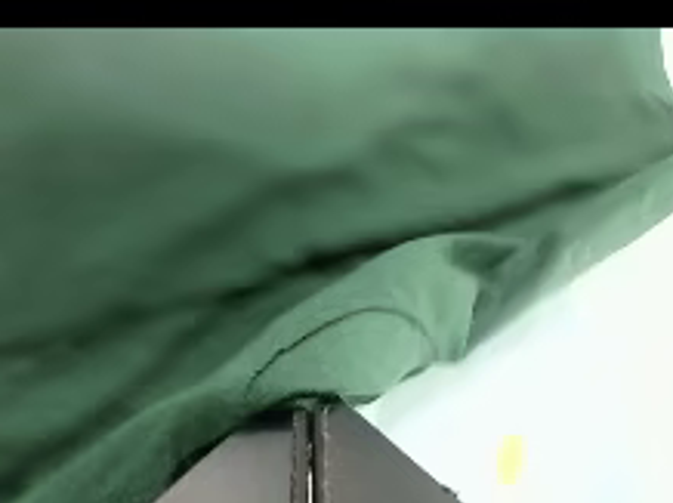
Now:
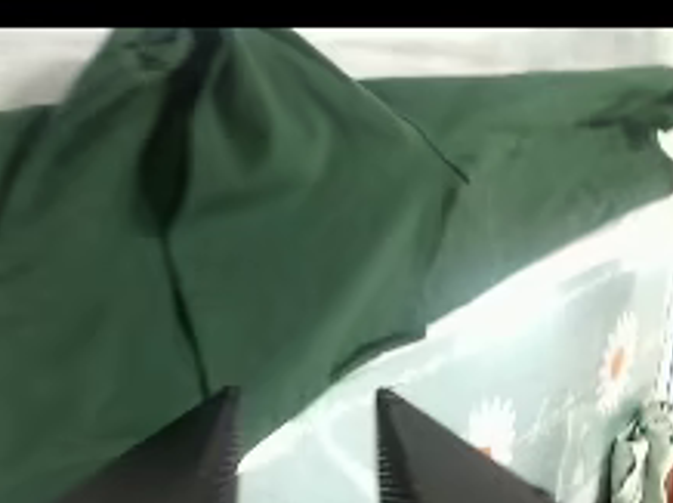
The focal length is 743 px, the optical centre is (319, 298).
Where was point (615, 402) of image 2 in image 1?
out of view
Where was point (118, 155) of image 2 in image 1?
out of view
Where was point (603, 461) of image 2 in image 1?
out of view
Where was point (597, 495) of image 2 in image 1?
out of view
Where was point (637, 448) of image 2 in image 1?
out of view
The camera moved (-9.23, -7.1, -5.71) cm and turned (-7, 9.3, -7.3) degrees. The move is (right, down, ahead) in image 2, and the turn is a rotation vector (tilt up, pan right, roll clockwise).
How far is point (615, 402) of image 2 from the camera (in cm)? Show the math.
Match in image 1: out of view, so can't triangulate
Depth ≈ 83.5 cm
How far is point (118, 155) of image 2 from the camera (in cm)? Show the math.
Match in image 1: out of view, so can't triangulate
Depth ≈ 25.9 cm
